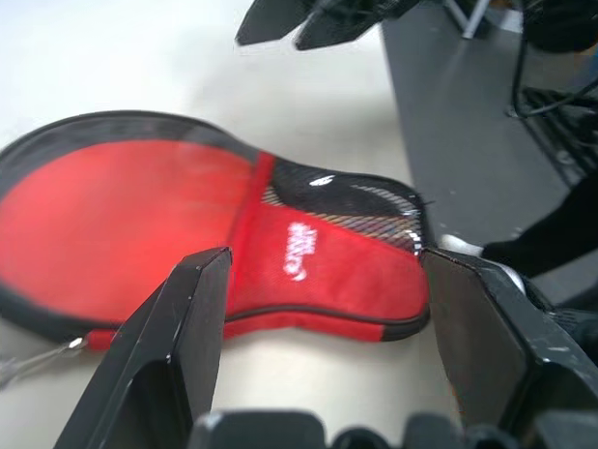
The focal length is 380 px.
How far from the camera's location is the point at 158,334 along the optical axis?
63 millimetres

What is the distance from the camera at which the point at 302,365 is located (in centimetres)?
18.0

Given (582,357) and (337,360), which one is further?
(337,360)

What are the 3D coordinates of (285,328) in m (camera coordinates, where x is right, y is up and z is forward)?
(-0.007, -0.051, 0.184)

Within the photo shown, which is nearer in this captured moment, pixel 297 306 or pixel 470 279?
pixel 470 279

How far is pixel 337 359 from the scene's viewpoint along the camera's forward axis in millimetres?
185

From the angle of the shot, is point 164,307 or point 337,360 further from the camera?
point 337,360

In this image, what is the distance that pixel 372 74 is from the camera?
1.325ft

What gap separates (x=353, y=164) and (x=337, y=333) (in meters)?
0.154

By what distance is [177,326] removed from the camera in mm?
64

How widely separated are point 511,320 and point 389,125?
0.301 meters

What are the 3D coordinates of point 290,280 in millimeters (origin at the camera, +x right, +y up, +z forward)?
(-4, -27, 180)

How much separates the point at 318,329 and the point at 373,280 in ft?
0.120

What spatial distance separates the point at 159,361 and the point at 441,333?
0.065 m

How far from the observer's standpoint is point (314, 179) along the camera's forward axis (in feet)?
0.725

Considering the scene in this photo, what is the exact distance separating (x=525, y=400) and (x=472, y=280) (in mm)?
23

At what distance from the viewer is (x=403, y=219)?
213 mm

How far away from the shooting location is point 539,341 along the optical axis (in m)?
0.062

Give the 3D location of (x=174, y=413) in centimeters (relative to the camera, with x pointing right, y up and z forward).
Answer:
(-2.1, -3.2, 6.2)

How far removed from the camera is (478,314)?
2.88 inches

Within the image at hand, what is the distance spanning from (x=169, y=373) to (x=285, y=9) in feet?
0.714
